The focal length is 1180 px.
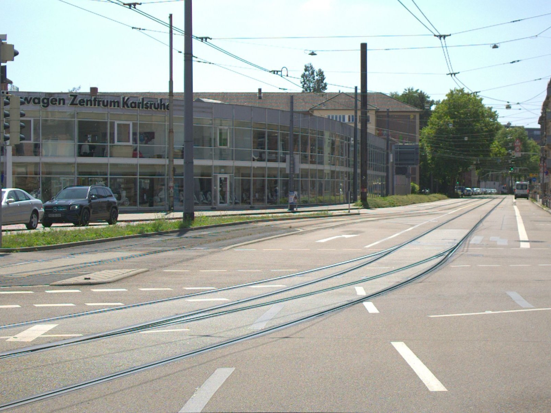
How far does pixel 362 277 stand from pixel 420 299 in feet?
14.2

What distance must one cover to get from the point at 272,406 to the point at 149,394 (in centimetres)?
102

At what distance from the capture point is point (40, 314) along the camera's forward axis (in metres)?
14.2

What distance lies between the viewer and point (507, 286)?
726 inches

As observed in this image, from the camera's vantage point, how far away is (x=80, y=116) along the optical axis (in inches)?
2873

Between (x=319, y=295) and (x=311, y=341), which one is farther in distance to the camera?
(x=319, y=295)

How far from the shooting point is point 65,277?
19059mm

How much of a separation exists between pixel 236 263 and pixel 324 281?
4272 mm

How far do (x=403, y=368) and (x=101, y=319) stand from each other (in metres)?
4.89

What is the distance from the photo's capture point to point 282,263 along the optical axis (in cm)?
2387

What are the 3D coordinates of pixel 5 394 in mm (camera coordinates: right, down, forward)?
(-1970, 1368, 8593)

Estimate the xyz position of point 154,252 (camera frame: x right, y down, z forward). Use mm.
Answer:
(-2761, 1031, 26842)

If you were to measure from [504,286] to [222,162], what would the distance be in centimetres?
6145

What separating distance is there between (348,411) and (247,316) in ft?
20.4

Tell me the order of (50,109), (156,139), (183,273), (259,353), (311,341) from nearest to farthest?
(259,353)
(311,341)
(183,273)
(50,109)
(156,139)

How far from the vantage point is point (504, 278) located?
20.1 metres

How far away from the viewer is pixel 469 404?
7.97m

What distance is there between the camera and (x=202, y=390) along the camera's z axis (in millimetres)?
8714

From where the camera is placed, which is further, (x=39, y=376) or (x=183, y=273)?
(x=183, y=273)

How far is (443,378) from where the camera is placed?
9124mm

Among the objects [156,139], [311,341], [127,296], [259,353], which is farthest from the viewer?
[156,139]

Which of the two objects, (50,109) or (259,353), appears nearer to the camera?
(259,353)

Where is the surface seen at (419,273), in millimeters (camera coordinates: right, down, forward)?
(2603, 1207, 21397)
